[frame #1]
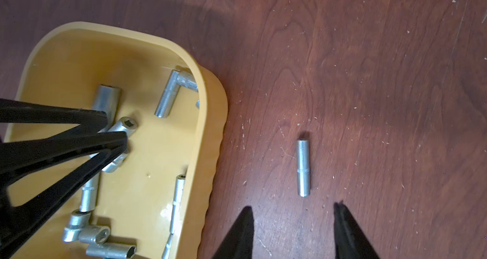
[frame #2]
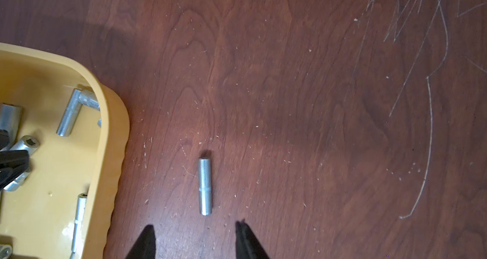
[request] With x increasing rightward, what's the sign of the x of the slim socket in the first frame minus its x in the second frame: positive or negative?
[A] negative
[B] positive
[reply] B
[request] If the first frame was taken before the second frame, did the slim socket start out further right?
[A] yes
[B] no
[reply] A
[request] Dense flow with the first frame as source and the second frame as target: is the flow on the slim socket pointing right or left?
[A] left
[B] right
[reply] A
